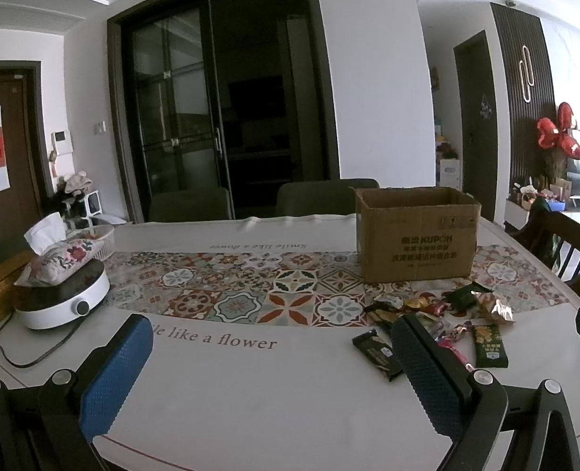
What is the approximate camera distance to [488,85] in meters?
2.212

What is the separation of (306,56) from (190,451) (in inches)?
74.14

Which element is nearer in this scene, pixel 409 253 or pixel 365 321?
pixel 365 321

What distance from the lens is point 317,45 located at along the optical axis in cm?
139.9

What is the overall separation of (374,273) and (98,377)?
50.5cm

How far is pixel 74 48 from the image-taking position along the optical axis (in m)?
1.519

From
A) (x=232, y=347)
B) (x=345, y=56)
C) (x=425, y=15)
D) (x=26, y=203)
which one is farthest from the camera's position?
(x=425, y=15)

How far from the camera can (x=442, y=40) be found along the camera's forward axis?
9.036 ft

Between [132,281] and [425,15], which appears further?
[425,15]

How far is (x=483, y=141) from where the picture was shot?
2613 mm

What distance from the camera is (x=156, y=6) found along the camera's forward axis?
1.396 m

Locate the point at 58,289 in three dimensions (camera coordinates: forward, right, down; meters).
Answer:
(0.444, -0.469, 0.111)

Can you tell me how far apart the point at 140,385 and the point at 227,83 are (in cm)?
183.8

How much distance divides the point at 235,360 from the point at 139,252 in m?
0.590

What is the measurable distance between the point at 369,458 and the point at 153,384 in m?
0.283

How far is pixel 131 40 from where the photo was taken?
157.3cm

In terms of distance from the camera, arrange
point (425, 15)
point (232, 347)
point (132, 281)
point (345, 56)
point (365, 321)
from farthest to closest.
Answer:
1. point (425, 15)
2. point (345, 56)
3. point (132, 281)
4. point (365, 321)
5. point (232, 347)

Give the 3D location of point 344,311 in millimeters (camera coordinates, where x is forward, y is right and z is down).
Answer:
(461, 90, 124)

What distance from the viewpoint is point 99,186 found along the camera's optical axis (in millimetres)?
1920

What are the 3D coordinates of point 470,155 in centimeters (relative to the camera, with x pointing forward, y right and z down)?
(300.2, 225.2, -98.1)

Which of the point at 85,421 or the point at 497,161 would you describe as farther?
the point at 497,161

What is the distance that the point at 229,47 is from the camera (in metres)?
1.591

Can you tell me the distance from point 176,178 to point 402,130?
5.072ft
